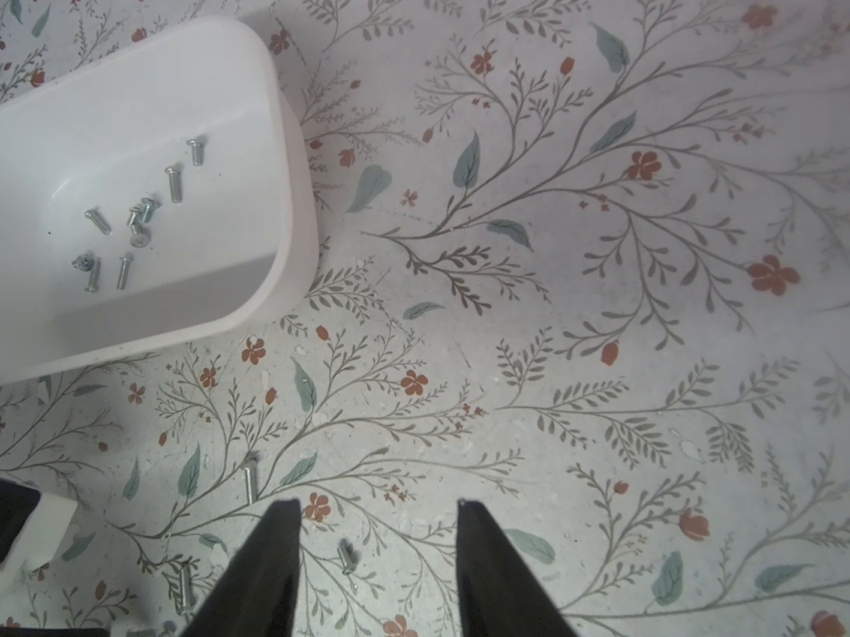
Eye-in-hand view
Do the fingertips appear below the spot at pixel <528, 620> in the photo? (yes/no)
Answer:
No.
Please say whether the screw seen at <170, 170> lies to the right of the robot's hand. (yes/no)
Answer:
No.
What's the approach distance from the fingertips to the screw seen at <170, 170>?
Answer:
I'd say 0.226 m.
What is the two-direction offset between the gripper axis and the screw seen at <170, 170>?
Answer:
Move the gripper 0.146 m to the left and 0.035 m up.
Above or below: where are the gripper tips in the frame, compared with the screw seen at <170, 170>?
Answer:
The gripper tips appear below the screw seen at <170, 170> in the frame.
